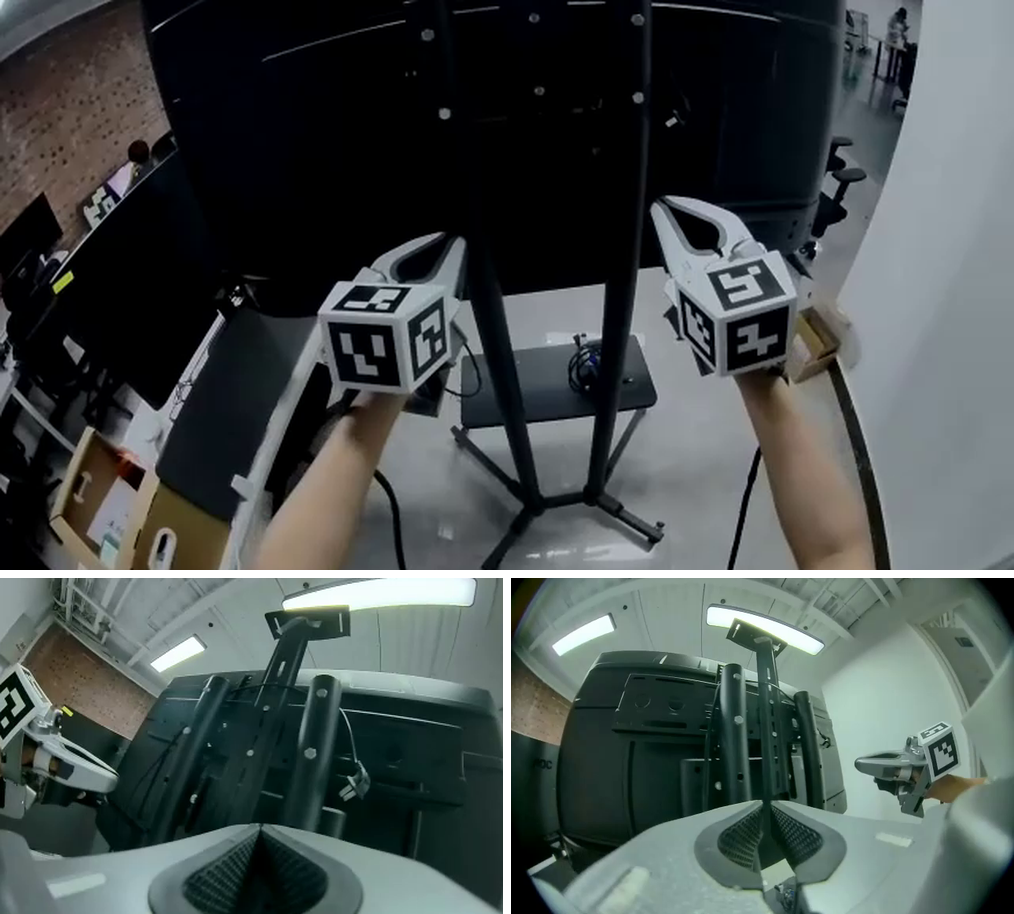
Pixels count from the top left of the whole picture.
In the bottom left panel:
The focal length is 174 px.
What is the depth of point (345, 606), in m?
0.373
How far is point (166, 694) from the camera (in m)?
0.671
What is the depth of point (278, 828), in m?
0.100
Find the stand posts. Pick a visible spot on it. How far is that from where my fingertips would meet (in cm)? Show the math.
Where the fingertips would meet: pixel (251, 822), depth ≈ 10.7 cm
Stand posts: pixel (312, 743), depth ≈ 21.2 cm
Forward = object depth - fingertip depth = 21.2 - 10.7 = 10.5 cm
Right of the fingertips ≈ 6.8 cm
Down from the fingertips ≈ -4.9 cm
Distance = sqrt(forward^2 + right^2 + down^2) = sqrt(10.5^2 + 6.8^2 + (-4.9)^2) = 13.4 cm
